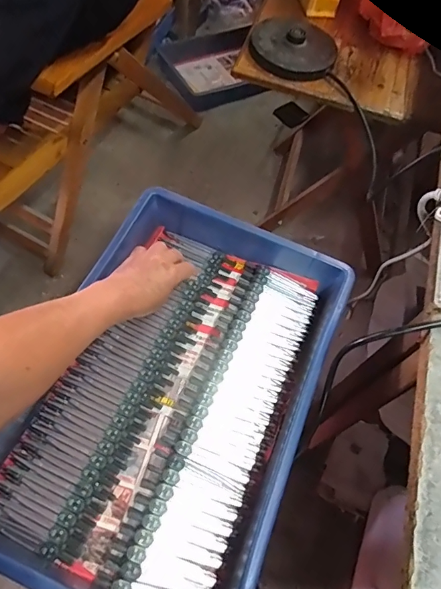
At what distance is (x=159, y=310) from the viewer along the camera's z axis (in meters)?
0.533

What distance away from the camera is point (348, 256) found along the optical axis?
1.188 metres

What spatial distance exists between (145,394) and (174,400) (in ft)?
0.119

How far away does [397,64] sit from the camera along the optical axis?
0.727 meters

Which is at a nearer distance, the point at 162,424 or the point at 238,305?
the point at 162,424

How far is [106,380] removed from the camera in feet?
1.607

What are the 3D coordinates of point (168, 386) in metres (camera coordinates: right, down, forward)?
(-0.061, 0.108, 0.501)

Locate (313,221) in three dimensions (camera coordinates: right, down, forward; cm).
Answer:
(26.4, -20.8, 121.8)

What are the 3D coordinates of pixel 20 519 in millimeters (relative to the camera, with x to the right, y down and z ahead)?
(-195, 219, 418)

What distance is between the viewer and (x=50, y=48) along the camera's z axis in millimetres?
620

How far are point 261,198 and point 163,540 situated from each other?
3.287 ft

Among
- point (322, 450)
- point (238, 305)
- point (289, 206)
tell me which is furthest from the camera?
point (289, 206)

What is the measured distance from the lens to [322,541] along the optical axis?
0.887m

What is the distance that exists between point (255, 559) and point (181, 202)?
1.318ft

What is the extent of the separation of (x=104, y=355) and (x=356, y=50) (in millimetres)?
651

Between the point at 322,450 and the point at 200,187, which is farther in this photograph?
the point at 200,187

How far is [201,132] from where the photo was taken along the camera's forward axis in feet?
4.395

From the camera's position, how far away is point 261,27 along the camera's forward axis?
69.7 centimetres

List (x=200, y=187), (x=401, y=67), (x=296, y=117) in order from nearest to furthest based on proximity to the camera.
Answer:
(x=401, y=67), (x=200, y=187), (x=296, y=117)

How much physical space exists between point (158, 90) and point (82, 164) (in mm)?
469

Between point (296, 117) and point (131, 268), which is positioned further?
point (296, 117)

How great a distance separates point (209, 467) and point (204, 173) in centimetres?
99.6

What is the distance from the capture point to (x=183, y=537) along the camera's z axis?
425mm
